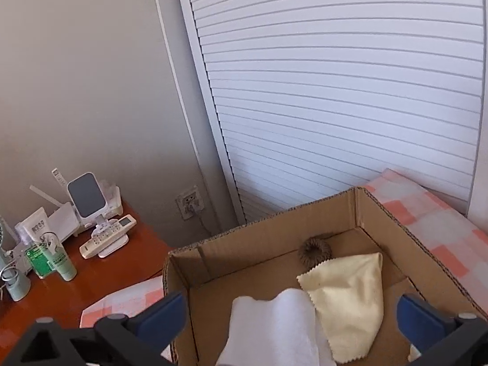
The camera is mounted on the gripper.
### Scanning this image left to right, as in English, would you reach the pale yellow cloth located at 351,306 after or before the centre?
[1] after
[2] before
[1]

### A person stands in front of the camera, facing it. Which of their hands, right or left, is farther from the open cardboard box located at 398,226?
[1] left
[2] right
[2]

